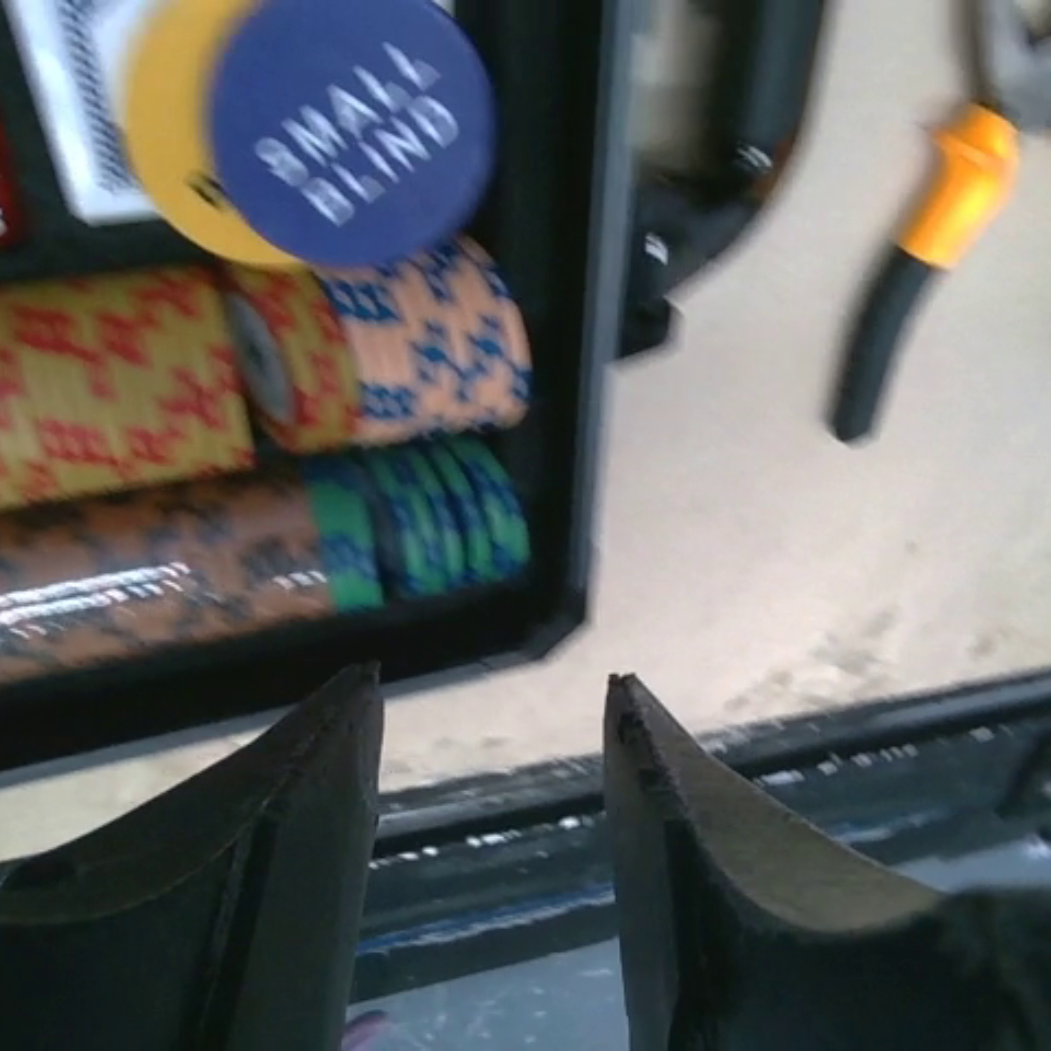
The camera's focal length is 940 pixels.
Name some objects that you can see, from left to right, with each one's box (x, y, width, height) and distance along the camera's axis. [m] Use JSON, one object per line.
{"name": "yellow poker chip", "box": [120, 0, 182, 269], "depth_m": 0.143}
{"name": "blue poker chip", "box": [208, 0, 287, 267], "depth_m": 0.154}
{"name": "orange poker chip", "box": [223, 267, 138, 186], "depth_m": 0.169}
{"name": "green poker chip", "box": [300, 458, 83, 153], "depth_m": 0.198}
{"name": "green poker chip", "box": [363, 451, 86, 147], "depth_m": 0.207}
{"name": "green poker chip", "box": [392, 447, 81, 140], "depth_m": 0.203}
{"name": "green poker chip", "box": [420, 442, 86, 143], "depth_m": 0.204}
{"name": "green poker chip", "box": [449, 436, 81, 142], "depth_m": 0.210}
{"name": "black plastic part", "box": [830, 245, 107, 197], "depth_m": 0.245}

